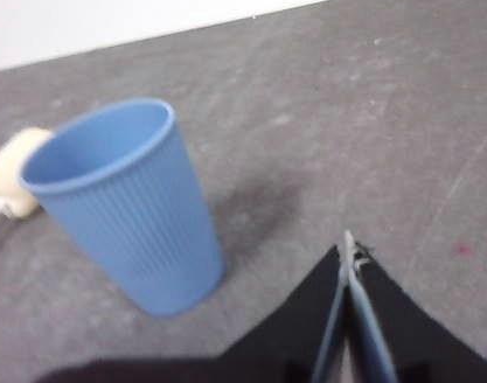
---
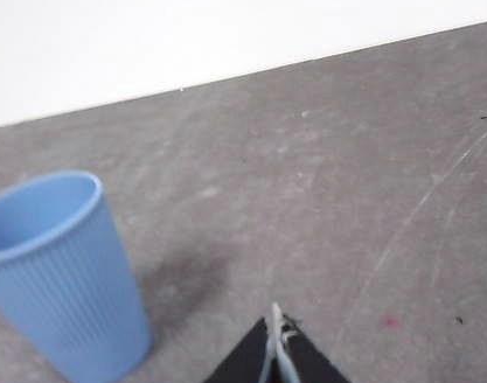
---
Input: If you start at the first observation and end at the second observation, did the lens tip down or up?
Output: up
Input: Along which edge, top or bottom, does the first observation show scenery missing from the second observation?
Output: bottom
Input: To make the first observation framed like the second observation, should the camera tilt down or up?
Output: up
